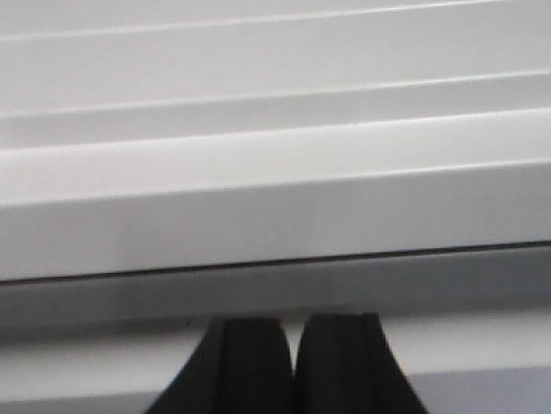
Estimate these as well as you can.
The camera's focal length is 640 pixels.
Input: How far does the spot at (345, 235) lie from the point of view of this shot in mm? Tell me briefly.
Output: I'd say 162 mm.
Input: Estimate the camera's range to the spot at (364, 315). (Unit: mm) Tell me briefly.
Output: Roughly 123 mm from the viewpoint.
Input: how far away is the spot at (374, 367) from the camera in this shot
(Unit: mm) Tell me briefly.
Output: 104 mm, roughly.
Input: Let me know the depth of the spot at (295, 139). (Unit: mm) Tell me briefly.
Output: The camera is 170 mm from the spot at (295, 139).
